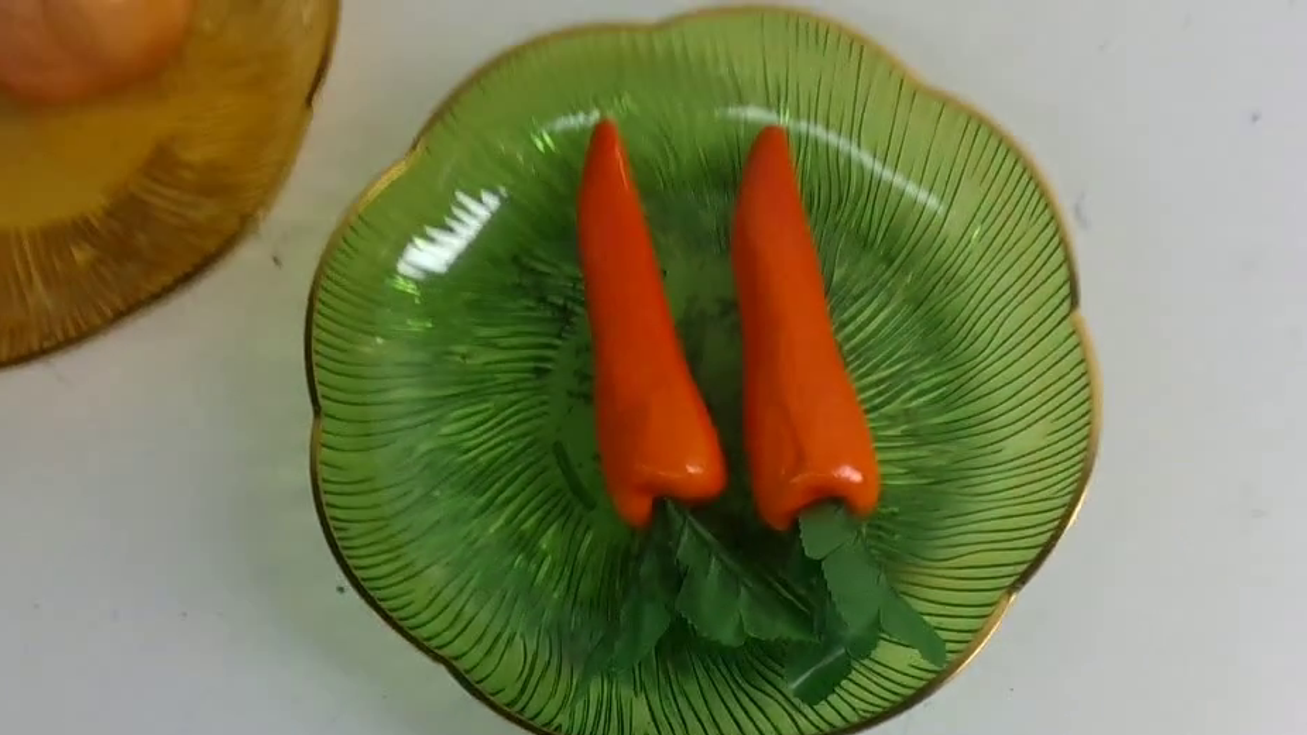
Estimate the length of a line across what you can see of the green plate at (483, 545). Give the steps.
Real size ≈ 24.6 cm
Opposite edges: (315, 428), (1086, 338)
Size in the image = √((1086 - 315)² + (428 - 338)²) = 776 px
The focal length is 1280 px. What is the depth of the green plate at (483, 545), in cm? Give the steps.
Depth = focal length · real size / size in the image = 1280 · 24.6 / 776 = 40.6 cm
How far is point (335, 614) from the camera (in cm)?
43.4
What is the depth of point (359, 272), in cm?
42.2
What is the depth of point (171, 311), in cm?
46.3
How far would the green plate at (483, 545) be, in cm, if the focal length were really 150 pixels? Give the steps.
Depth = focal length · real size / size in the image = 150 · 24.6 / 776 = 4.8 cm
